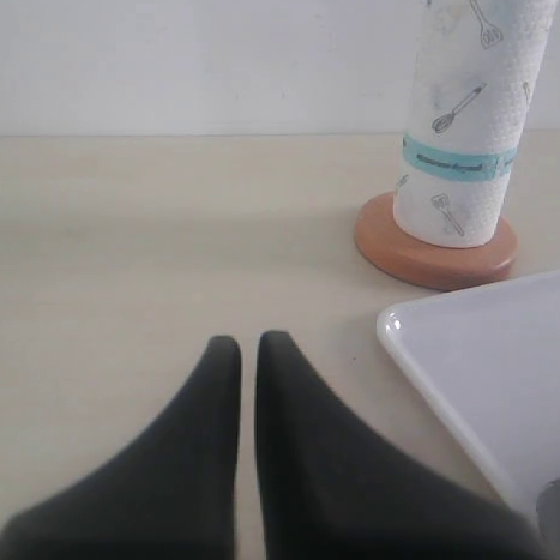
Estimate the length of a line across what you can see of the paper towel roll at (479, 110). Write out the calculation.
Actual size ≈ 7.3 cm
Endpoints: (412, 97), (524, 120)
Size in pixels = sqrt((524 - 412)^2 + (120 - 97)^2) = 114 px
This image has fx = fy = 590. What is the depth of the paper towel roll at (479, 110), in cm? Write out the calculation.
Depth = focal length * actual size / size in pixels = 590 * 7.3 / 114 = 37.8 cm
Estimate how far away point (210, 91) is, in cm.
64.9
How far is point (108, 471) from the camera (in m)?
0.07
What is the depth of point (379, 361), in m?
0.38
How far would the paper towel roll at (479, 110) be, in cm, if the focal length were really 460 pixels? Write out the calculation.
Depth = focal length * actual size / size in pixels = 460 * 7.3 / 114 = 29.5 cm
